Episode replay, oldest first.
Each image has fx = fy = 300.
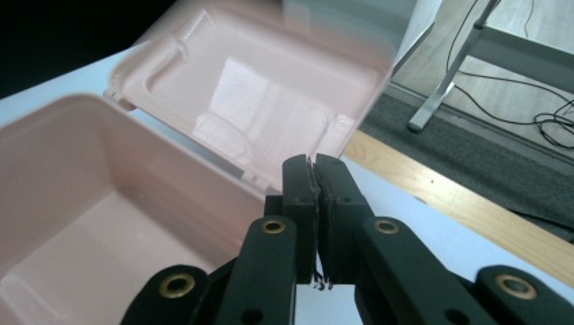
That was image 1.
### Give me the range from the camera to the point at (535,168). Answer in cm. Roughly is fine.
roughly 128 cm

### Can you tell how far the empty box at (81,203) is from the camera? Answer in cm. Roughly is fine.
roughly 30 cm

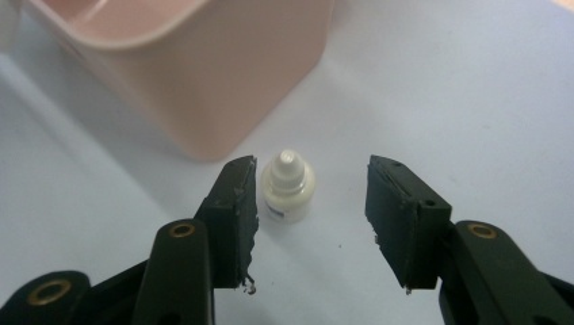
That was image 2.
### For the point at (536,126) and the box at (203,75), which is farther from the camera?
the point at (536,126)

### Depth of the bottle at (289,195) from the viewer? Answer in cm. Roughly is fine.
roughly 15 cm

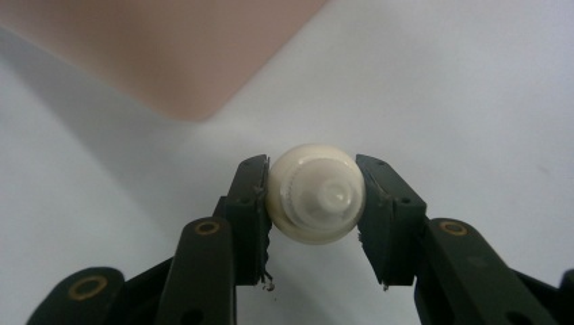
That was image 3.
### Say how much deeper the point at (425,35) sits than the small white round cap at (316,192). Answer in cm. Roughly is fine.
roughly 7 cm

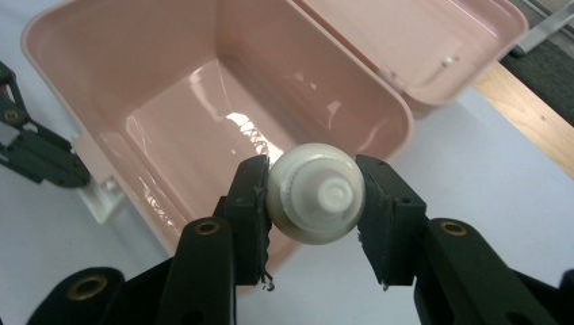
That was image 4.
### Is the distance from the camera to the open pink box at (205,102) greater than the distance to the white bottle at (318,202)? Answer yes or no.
yes

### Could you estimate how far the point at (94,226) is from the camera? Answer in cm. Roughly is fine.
roughly 27 cm

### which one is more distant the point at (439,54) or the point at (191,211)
the point at (191,211)

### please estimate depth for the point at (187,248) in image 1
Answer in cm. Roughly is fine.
roughly 29 cm

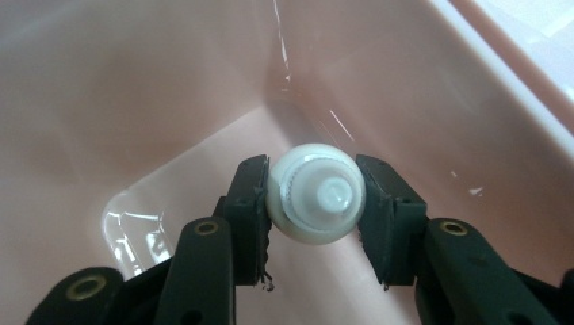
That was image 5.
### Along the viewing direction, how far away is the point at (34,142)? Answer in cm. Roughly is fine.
roughly 11 cm

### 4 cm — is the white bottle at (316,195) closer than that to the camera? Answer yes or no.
no

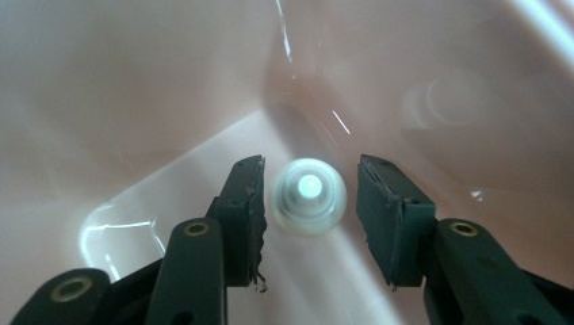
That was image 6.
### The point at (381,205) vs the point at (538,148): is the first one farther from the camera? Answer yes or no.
no

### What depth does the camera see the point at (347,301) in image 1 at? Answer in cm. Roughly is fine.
roughly 27 cm

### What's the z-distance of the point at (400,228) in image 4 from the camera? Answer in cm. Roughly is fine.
roughly 7 cm

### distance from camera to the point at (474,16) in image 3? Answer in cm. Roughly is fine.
roughly 15 cm

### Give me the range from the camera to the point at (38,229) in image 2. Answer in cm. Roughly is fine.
roughly 20 cm

